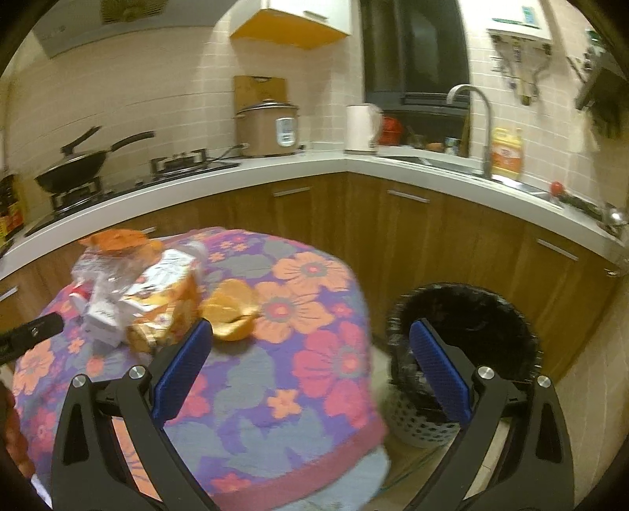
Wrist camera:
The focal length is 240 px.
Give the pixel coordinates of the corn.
corn not found
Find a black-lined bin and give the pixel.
(472, 318)
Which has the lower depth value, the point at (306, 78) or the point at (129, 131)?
the point at (129, 131)
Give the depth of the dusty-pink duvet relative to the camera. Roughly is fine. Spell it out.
not visible
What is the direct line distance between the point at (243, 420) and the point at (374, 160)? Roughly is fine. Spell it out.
eight hundred twenty-four millimetres
